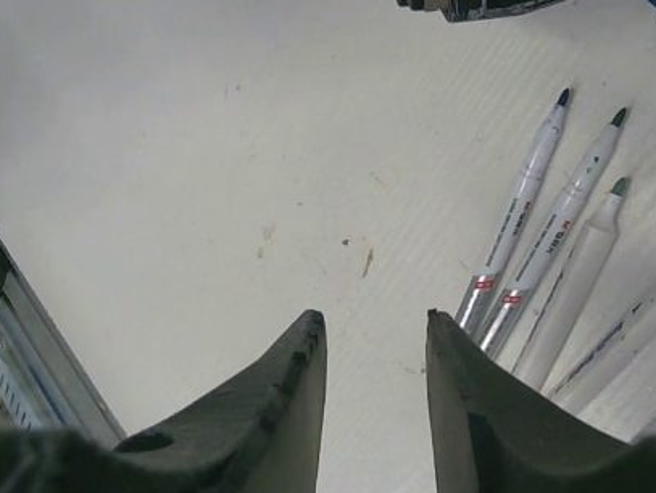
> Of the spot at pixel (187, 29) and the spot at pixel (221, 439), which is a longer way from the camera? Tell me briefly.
The spot at pixel (187, 29), by depth.
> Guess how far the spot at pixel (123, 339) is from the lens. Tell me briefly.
Around 44.1 cm.
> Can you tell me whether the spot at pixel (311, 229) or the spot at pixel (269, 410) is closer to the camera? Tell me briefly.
Looks like the spot at pixel (269, 410).
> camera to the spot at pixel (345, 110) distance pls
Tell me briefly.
That's 30.5 cm.
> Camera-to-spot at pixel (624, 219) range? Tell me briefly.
22.5 cm, roughly.
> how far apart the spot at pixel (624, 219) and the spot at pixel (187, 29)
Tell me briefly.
About 26.9 cm, straight-line.
